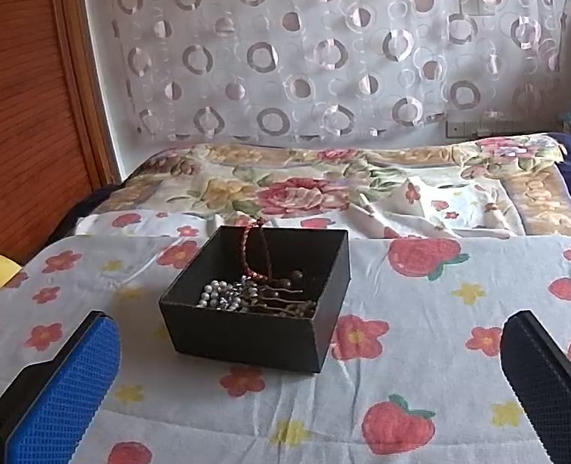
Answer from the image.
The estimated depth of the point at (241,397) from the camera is 13.1 inches.
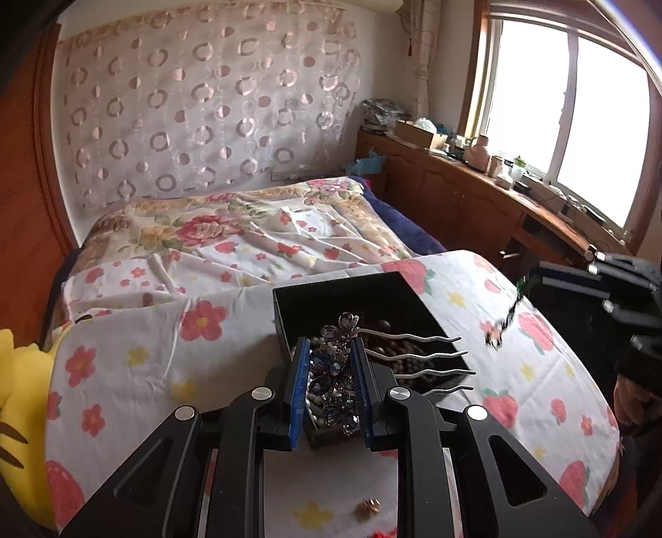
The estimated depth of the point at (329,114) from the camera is 66.3 inches.
